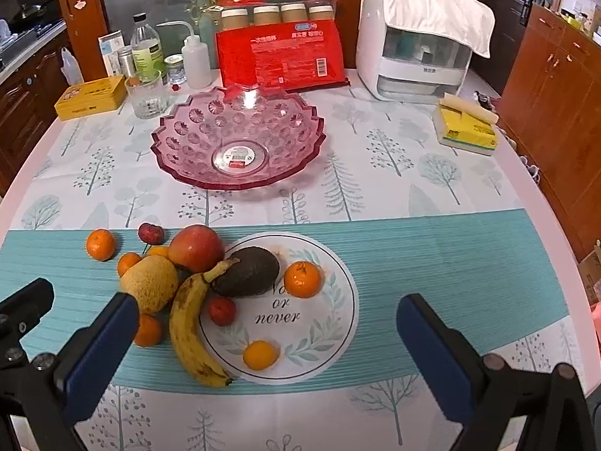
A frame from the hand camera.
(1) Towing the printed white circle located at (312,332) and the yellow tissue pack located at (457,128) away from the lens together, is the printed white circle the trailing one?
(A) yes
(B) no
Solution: A
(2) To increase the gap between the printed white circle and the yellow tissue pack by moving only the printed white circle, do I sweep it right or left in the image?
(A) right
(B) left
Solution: B
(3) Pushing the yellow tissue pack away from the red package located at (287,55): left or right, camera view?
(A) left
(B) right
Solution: B
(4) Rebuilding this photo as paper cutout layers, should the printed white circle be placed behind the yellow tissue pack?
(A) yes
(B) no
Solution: B
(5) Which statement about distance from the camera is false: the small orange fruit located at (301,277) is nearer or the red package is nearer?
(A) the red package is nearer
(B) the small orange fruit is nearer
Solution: A
